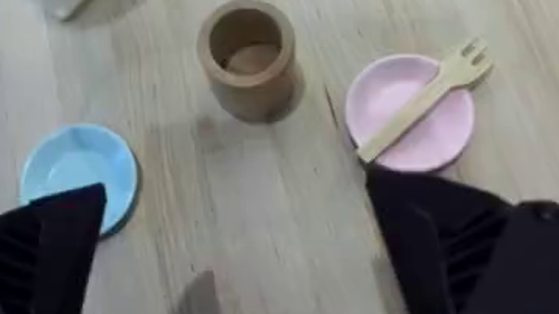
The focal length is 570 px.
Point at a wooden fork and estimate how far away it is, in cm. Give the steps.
Pixel: (466, 67)
Edges: (368, 140), (487, 52)
Size in pixels = √((487 - 368)² + (140 - 52)²) = 148 px
Actual size ≈ 9.7 cm
Distance = focal length × actual size / size in pixels = 570 × 9.7 / 148 = 37.4 cm
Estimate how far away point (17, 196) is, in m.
0.385
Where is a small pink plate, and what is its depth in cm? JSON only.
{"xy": [397, 75], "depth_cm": 37.5}
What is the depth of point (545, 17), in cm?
38.2
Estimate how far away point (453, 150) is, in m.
0.351
